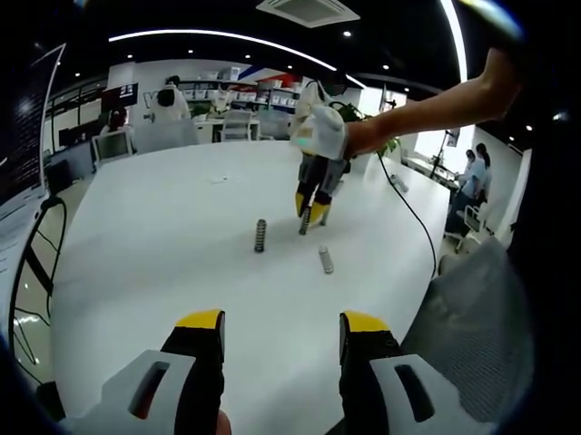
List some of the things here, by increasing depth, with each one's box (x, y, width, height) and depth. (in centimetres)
- green potted plant: [330, 102, 70, 55]; 78.3 cm
- gray office chair: [133, 120, 66, 34]; 84.3 cm
- gray office chair: [221, 111, 32, 30]; 273.5 cm
- gray office chair: [257, 110, 35, 30]; 281.8 cm
- green potted plant: [191, 104, 19, 17]; 284.2 cm

